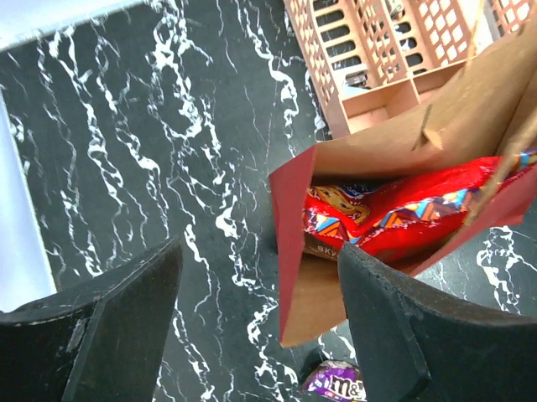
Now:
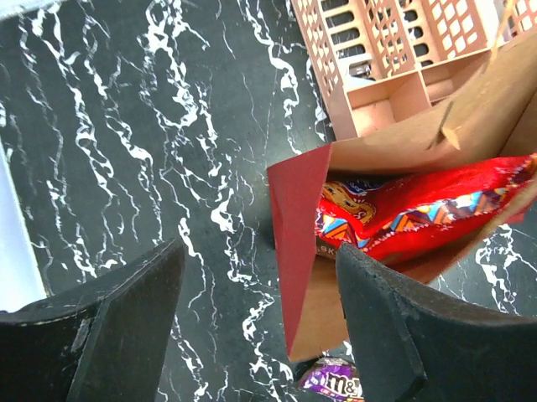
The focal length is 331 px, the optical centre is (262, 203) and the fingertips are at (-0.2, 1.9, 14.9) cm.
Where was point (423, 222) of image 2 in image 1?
[411, 219]
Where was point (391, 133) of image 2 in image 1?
[372, 134]
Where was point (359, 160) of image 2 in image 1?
[347, 161]
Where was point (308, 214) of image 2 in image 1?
[297, 212]
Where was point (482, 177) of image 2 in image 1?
[468, 175]
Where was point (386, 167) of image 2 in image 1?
[377, 169]
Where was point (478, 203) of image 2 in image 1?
[464, 199]
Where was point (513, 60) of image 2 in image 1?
[492, 66]
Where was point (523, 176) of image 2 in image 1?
[507, 174]
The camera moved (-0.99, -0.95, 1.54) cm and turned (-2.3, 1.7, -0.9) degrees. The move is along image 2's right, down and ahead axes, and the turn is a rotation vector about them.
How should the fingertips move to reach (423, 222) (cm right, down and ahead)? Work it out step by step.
In image 1: (411, 219)
Lens distortion: small
With the camera's turn undone = (411, 219) rotated by (2.3, -1.7, 0.9) degrees = (399, 208)
Parallax in x = 399 - 423 = -24 px
Pixels from centre = 399 - 262 = 137 px
Depth = (focal length × move right - pixels from centre × move ahead) / parallax = (331 × (-0.99) - 137 × 1.54) / (-24) = (-327.69 - 210.98) / (-24) = -538.67 / (-24) = 22.4 cm
Right of the camera ≈ 11.1 cm
Down from the camera ≈ 1.3 cm
From the fingertips = (right, down, depth) - fingertips = (11.1, 1.3, 22.4) - (-0.2, 1.9, 14.9) = (11.3, -0.6, 7.5) cm
Between the fingers? no
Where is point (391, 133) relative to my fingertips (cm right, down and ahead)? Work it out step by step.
In image 1: (372, 134)
Lens distortion: small
With the camera's turn undone = (372, 134) rotated by (2.3, -1.7, 0.9) degrees = (363, 122)
Parallax in x = 363 - 391 = -28 px
Pixels from centre = 363 - 262 = 101 px
Depth = (focal length × move right - pixels from centre × move ahead) / parallax = (331 × (-0.99) - 101 × 1.54) / (-28) = (-327.69 - 155.54) / (-28) = -483.23 / (-28) = 17.3 cm
Right of the camera = (x - centre x) × depth / focal length = (391 - 262) × 17.3 / 331 = 6.7 cm
Down from the camera = (y - centre y) × depth / focal length = (133 - 203) × 17.3 / 331 = -3.7 cm
From the fingertips = (right, down, depth) - fingertips = (6.7, -3.7, 17.3) - (-0.2, 1.9, 14.9) = (6.9, -5.6, 2.4) cm
Between the fingers? no
